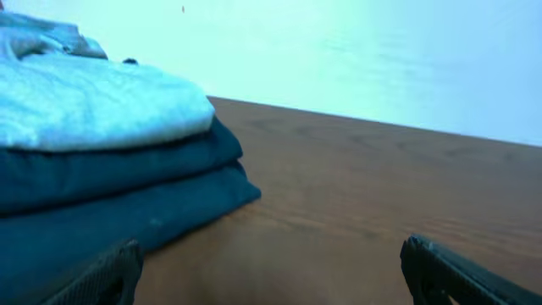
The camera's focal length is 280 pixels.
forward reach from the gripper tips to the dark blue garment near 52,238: 7.0 cm
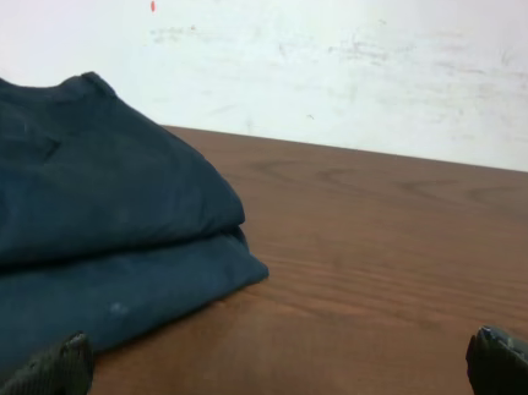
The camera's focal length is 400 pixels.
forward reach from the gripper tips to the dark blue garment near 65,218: 12.5 cm
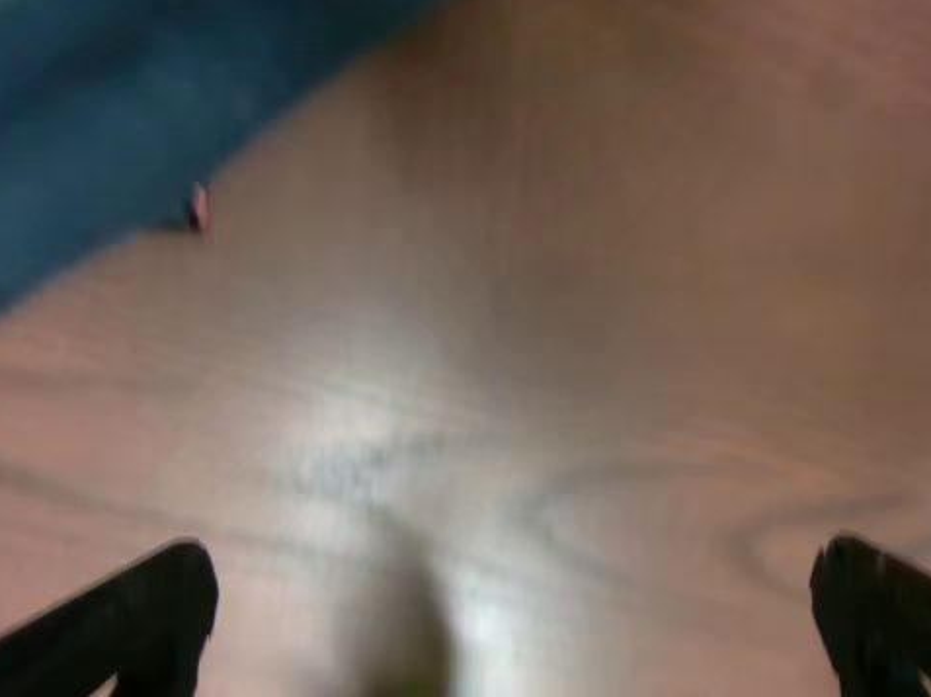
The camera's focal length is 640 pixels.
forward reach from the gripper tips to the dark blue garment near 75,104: 12.9 cm
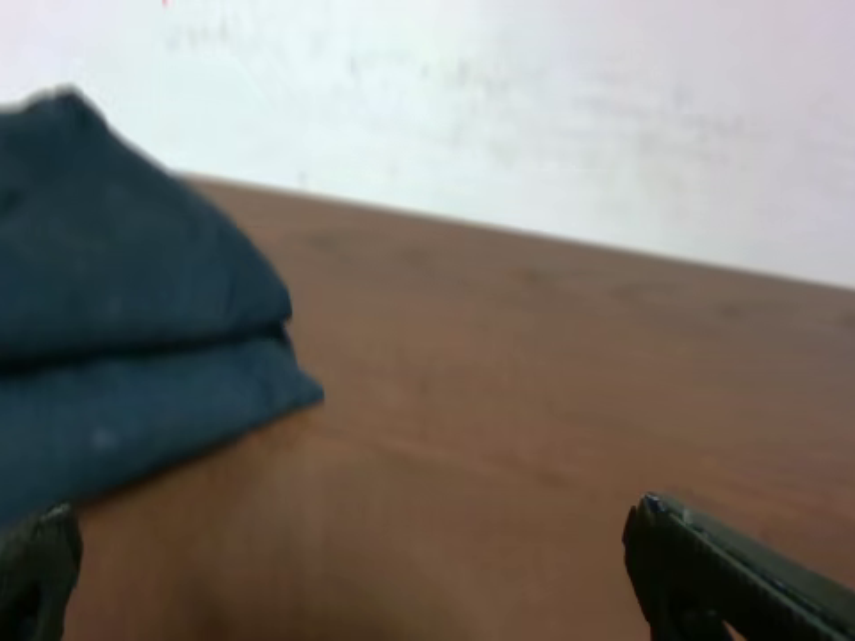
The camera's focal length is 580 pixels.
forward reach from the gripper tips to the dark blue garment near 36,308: 12.8 cm
